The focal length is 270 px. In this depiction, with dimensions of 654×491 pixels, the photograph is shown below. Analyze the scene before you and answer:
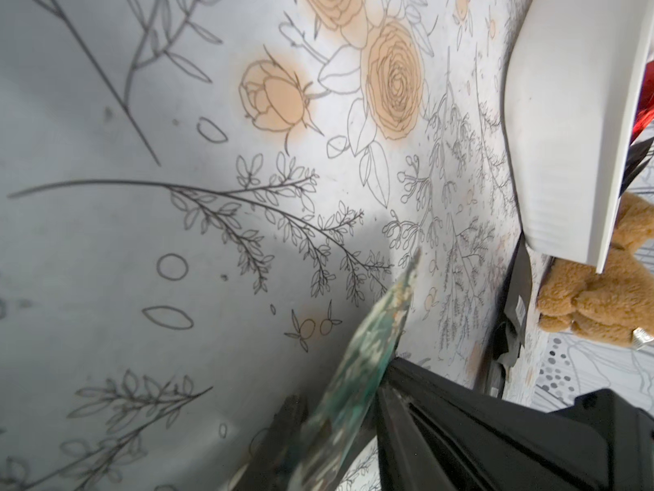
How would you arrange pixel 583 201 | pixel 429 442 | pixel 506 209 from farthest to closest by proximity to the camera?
pixel 506 209 > pixel 583 201 > pixel 429 442

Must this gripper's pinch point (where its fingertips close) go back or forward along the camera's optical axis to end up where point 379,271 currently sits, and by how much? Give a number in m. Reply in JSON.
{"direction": "forward", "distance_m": 0.024}

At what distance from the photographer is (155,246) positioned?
0.06 meters

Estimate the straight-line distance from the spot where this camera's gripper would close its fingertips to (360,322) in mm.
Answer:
32

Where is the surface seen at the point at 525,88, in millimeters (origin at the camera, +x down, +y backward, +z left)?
(-91, -168, -124)

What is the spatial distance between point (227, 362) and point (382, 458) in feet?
0.20

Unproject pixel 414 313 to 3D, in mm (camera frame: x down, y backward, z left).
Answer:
(34, -146, -47)

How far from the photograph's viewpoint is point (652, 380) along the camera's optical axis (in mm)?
565

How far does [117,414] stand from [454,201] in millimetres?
164

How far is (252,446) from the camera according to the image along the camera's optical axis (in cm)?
8.8

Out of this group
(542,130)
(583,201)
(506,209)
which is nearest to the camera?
(542,130)

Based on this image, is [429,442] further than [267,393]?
Yes

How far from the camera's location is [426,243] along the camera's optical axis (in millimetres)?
144

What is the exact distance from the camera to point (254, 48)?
2.72 inches

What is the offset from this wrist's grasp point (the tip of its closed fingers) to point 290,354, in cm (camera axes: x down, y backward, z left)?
(-1.7, 0.2, 1.6)

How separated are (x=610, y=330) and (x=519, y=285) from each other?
0.25 meters

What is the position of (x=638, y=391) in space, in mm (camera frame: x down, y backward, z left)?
(297, -569, -677)

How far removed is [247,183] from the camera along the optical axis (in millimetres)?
73

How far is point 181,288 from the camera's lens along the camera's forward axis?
6.6 centimetres

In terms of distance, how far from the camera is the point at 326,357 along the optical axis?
0.10 meters

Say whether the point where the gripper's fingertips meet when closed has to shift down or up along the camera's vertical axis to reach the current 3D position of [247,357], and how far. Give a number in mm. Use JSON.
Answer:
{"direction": "up", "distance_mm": 21}

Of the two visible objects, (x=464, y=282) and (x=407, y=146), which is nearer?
(x=407, y=146)

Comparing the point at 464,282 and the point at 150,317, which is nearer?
the point at 150,317

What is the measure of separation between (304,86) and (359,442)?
138mm

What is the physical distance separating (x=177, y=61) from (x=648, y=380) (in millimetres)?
941

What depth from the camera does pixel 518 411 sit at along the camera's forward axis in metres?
0.10
